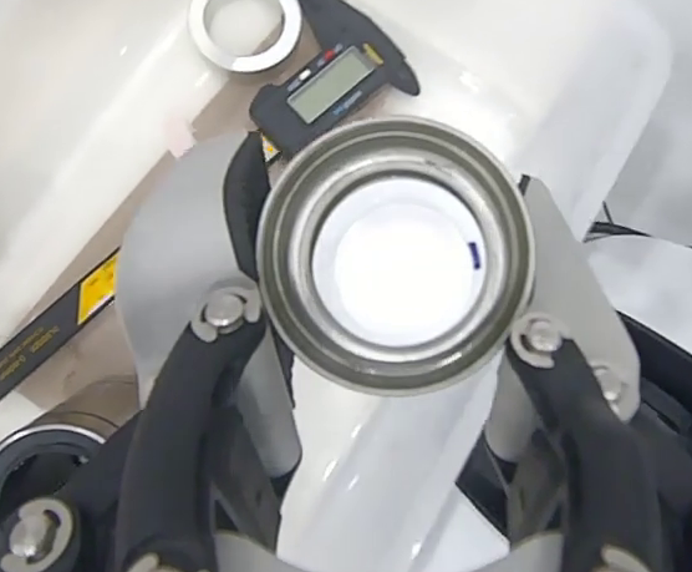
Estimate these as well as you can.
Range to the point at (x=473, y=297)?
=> It's roughly 0.103 meters from the lens.
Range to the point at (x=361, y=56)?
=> It's roughly 0.263 meters from the lens.
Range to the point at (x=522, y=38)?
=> It's roughly 0.251 meters from the lens.
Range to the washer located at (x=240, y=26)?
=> It's roughly 0.271 meters from the lens.
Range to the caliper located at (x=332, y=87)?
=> It's roughly 0.263 meters from the lens.
